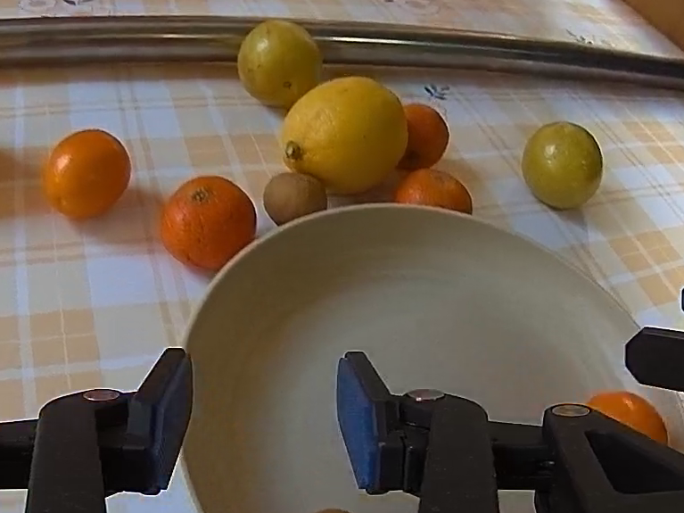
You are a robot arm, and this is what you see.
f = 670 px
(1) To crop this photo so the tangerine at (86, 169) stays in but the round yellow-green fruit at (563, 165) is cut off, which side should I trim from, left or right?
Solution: right
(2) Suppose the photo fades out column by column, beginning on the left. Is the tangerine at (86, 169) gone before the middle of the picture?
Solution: yes
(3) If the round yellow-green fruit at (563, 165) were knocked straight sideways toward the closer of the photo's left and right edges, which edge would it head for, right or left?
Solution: right
